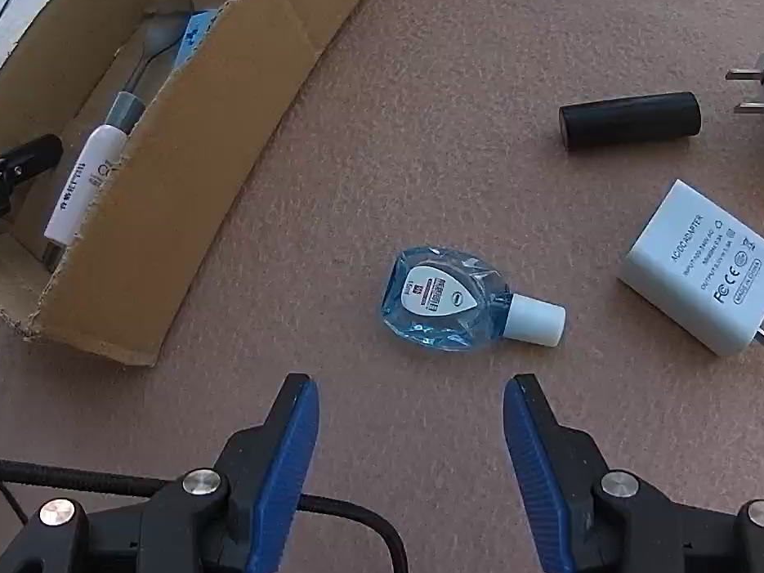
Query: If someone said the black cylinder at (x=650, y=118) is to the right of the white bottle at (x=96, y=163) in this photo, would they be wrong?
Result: no
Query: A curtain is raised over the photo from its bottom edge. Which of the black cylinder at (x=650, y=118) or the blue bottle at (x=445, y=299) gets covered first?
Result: the blue bottle
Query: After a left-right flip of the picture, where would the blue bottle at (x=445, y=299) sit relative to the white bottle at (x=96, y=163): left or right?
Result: left
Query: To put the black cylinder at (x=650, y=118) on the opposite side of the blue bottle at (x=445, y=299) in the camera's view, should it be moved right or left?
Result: left
